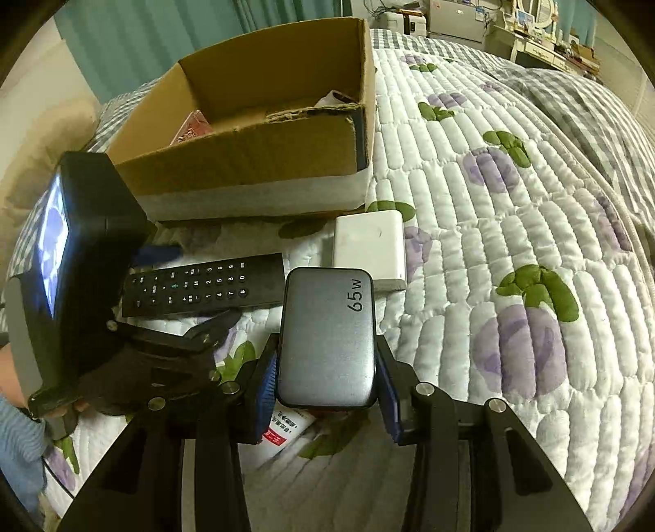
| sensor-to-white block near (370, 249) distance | 0.165m |
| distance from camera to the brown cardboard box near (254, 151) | 0.126m |
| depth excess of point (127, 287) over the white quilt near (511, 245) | 0.052m |
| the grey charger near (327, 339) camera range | 0.103m |
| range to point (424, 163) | 0.188m |
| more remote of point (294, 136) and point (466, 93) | point (466, 93) |
